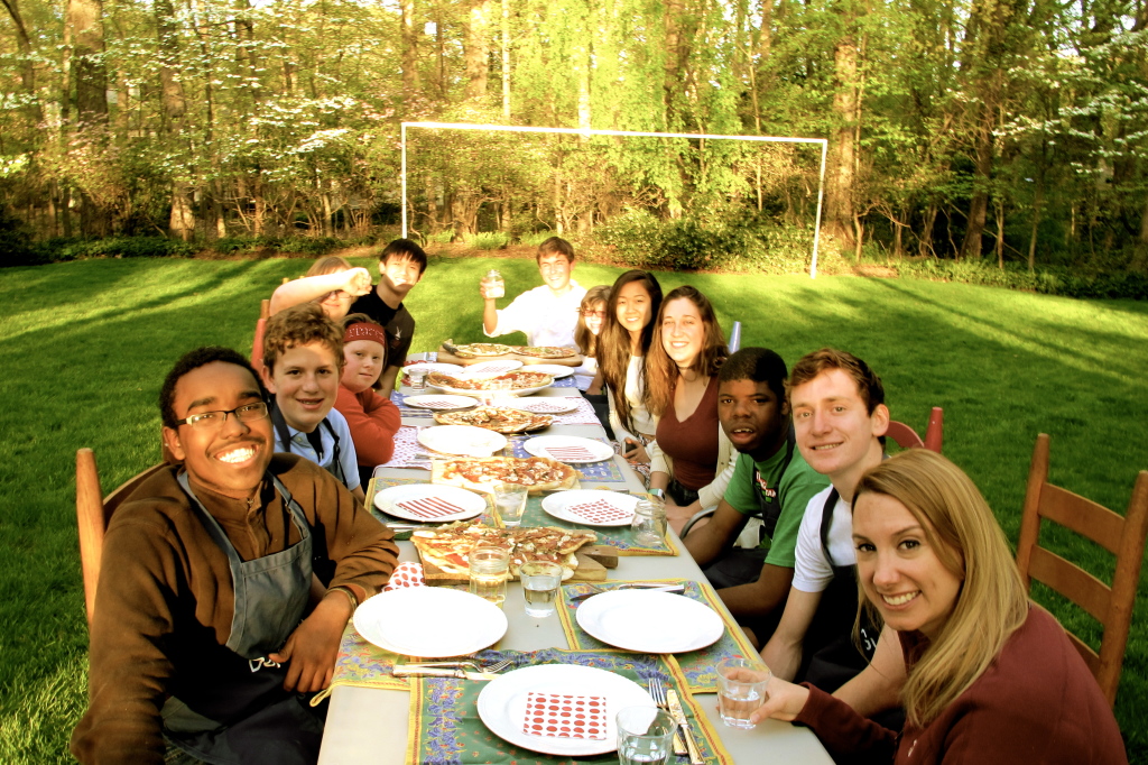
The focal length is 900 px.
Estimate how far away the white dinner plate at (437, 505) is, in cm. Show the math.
Endpoints: (374, 503), (486, 503)
Physical size ≈ 36.7 cm
Apparent size = 486 - 374 = 112 px
Depth = focal length × physical size / apparent size = 900 × 36.7 / 112 = 294.9 cm
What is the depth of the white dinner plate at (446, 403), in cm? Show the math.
Endpoints: (403, 402), (480, 402)
Physical size ≈ 39.2 cm
Apparent size = 480 - 403 = 77 px
Depth = focal length × physical size / apparent size = 900 × 39.2 / 77 = 458.2 cm
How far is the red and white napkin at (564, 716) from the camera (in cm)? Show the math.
Endpoints: (525, 713), (606, 718)
Physical size ≈ 15.7 cm
Apparent size = √((606 - 525)² + (718 - 713)²) = 81 px
Depth = focal length × physical size / apparent size = 900 × 15.7 / 81 = 174.4 cm
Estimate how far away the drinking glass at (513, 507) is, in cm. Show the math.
Endpoints: (510, 483), (510, 527)
Physical size ≈ 13.5 cm
Apparent size = 527 - 483 = 44 px
Depth = focal length × physical size / apparent size = 900 × 13.5 / 44 = 276.1 cm
